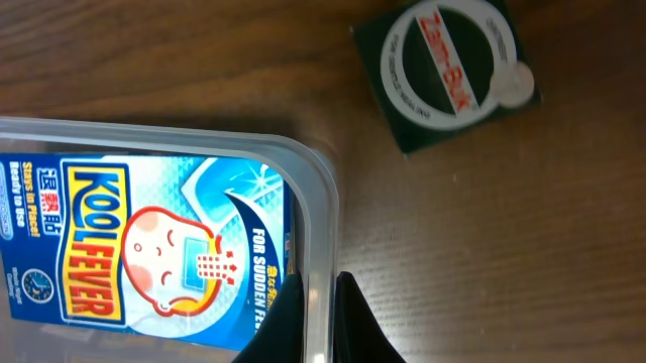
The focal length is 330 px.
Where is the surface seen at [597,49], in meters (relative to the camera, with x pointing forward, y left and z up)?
(0.151, -0.129, 0.061)

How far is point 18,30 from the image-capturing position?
0.200 meters

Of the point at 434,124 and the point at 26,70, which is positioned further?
the point at 26,70

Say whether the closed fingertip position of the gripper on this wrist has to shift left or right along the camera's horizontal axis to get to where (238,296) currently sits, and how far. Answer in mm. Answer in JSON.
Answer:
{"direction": "left", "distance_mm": 40}

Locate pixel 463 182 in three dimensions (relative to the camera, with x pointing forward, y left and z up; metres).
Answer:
(0.170, -0.075, -0.001)

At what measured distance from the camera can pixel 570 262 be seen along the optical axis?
0.166 m

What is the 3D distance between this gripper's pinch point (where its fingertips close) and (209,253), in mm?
86

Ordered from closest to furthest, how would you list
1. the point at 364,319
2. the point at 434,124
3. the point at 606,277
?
the point at 364,319 < the point at 434,124 < the point at 606,277

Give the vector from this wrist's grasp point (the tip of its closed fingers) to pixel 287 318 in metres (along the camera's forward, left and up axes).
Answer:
(-0.027, 0.007, 0.006)

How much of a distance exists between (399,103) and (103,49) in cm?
17.7

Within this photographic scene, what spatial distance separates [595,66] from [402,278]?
0.140 metres

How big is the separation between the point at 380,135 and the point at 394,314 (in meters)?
0.102

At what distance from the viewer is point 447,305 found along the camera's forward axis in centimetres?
18.1

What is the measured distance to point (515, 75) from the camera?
0.446 feet

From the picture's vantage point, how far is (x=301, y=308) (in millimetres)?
75

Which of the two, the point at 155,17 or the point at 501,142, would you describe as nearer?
the point at 501,142

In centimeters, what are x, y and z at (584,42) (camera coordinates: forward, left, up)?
(15.2, -12.4, 6.4)

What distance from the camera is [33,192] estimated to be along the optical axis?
0.570ft

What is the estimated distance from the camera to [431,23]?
5.48 inches

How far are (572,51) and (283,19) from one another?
14.3 centimetres

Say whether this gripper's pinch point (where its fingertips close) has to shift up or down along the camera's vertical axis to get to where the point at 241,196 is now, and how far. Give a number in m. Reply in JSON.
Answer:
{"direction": "up", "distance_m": 0.027}

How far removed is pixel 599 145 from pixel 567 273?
0.066m

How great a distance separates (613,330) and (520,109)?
129 mm

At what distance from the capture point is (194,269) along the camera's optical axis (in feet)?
0.539

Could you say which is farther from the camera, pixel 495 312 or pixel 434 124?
pixel 495 312

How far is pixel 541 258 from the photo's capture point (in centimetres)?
16.8

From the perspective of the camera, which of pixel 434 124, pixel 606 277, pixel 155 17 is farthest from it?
pixel 155 17
